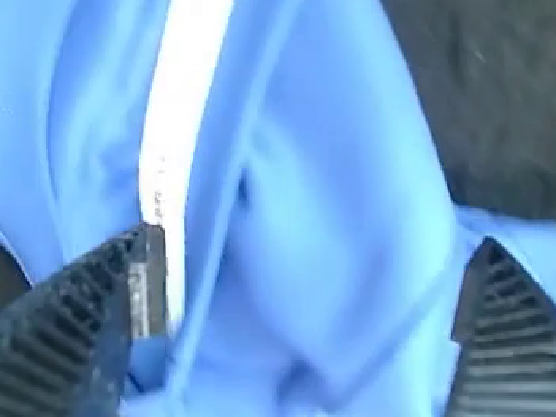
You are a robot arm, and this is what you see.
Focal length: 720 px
**Question:** Can you measure the spot at pixel [306, 202] to the spot at pixel [116, 271], in cm? Reply in plain English.
**Answer:** 4.7 centimetres

**Question:** Can you measure the spot at pixel [38, 19] to the white neck tape located at [190, 48], in cm? Reply in plain English.
**Answer:** 3.1 centimetres

**Question:** Can you measure the spot at pixel [520, 118] to the spot at pixel [553, 21], in cm? Reply in plain English.
**Answer:** 2.4 centimetres

